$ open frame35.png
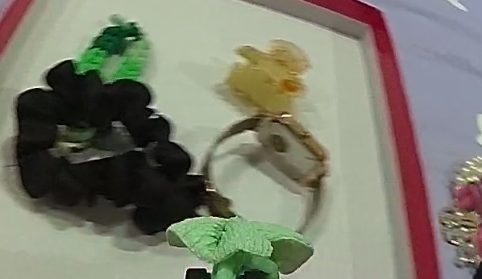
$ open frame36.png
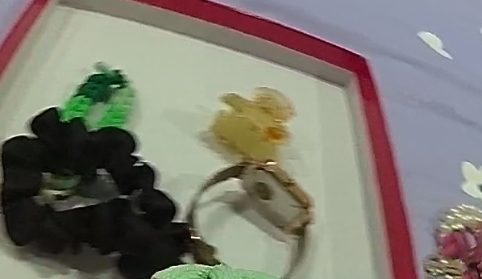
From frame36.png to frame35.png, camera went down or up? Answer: down
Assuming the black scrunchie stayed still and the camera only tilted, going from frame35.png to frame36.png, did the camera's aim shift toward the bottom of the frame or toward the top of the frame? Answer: toward the top of the frame
